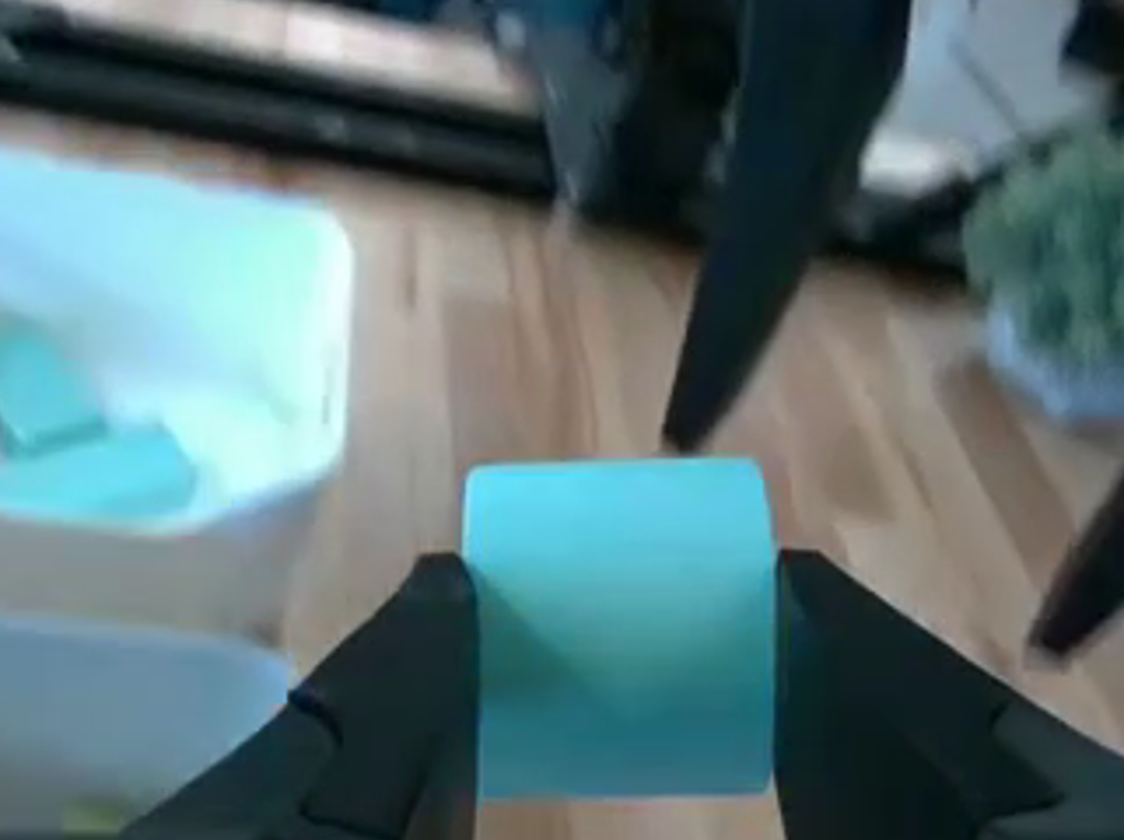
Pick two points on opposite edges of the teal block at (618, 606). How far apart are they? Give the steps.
Real size: about 3.4 cm
Edge pixels: (615, 460), (624, 796)
Apparent size = sqrt((624 - 615)^2 + (796 - 460)^2) = 336 px
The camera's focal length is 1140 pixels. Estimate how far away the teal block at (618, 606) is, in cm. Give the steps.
Depth = focal length * real size / apparent size = 1140 * 3.4 / 336 = 11.5 cm
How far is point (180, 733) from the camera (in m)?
0.280
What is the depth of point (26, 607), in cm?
33.7
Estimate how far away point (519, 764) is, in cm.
11.2
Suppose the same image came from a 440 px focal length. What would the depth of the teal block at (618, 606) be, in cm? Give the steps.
Depth = focal length * real size / apparent size = 440 * 3.4 / 336 = 4.5 cm
